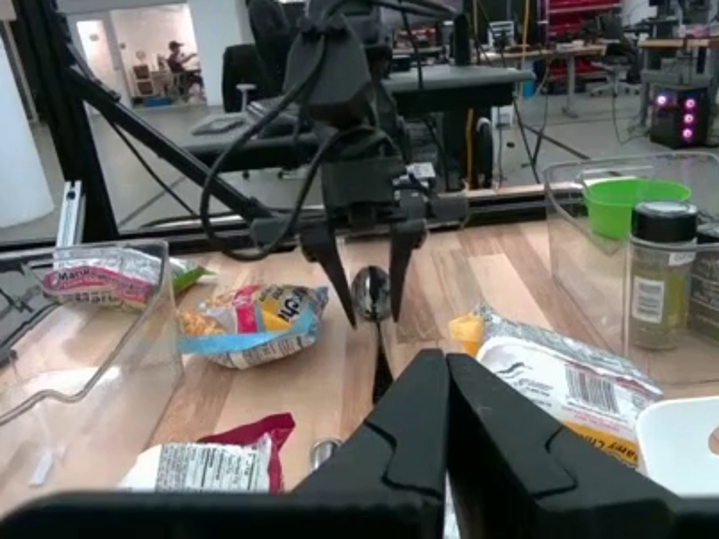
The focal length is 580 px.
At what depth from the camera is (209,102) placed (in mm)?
4597

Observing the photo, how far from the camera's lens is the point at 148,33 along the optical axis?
449.3 centimetres

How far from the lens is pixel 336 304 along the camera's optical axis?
22.82 inches

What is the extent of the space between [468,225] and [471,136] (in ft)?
3.277

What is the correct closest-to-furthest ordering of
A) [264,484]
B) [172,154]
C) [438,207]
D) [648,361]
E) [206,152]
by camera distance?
[264,484], [648,361], [438,207], [172,154], [206,152]

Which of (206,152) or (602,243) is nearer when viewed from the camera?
(602,243)

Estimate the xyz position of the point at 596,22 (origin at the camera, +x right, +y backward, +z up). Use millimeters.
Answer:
(2003, -4828, 2085)

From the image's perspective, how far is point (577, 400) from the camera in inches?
11.75

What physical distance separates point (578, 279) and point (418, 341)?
15.3 centimetres

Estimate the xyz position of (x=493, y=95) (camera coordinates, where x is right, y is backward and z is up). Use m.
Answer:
(0.289, -1.247, 0.374)

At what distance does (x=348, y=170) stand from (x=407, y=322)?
148 mm

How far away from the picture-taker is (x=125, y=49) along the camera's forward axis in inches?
176.96

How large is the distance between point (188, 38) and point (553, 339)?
15.619 feet

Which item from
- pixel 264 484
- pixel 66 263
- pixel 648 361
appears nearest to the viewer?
pixel 264 484

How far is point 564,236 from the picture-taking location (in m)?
0.527

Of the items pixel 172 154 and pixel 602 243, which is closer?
pixel 602 243

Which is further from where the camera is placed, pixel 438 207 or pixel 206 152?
pixel 206 152

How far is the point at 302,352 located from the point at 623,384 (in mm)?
261

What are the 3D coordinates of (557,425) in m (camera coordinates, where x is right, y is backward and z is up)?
(0.025, -0.073, -0.020)

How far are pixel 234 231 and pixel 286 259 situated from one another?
11.5 cm

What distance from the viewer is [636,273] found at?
1.258ft

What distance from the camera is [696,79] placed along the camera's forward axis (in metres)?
4.619

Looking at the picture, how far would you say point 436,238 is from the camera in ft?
2.384
